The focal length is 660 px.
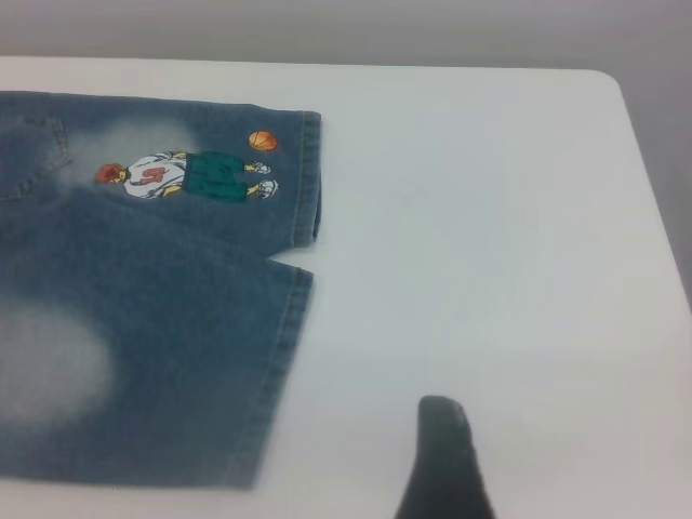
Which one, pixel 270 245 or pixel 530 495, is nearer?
pixel 530 495

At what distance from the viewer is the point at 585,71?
731 millimetres

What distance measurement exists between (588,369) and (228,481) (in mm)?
276

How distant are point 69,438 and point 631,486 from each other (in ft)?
1.24

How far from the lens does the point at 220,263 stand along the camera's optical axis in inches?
20.88

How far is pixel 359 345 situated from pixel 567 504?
180 millimetres

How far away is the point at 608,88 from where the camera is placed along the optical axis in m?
0.71

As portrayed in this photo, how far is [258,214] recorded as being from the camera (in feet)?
1.89

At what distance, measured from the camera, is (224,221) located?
0.57 m

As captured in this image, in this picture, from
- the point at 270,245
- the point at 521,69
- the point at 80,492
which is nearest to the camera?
the point at 80,492

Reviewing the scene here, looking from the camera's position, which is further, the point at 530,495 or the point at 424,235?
the point at 424,235

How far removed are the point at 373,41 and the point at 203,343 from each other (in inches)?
18.47

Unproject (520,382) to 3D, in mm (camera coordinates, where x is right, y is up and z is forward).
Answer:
(134, -87, 492)

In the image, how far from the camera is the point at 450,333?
0.52 meters

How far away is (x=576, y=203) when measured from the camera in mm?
606

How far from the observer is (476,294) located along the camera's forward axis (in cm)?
54.1

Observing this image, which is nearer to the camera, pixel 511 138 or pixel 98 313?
pixel 98 313

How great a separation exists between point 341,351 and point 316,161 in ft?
0.68

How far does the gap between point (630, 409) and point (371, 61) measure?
520mm

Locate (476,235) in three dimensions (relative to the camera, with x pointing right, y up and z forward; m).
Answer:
(0.120, 0.027, 0.582)

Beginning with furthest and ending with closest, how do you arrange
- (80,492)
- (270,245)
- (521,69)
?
(521,69)
(270,245)
(80,492)

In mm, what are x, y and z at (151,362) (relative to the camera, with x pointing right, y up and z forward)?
(-137, -70, 479)

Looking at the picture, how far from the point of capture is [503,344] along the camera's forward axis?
0.51 m
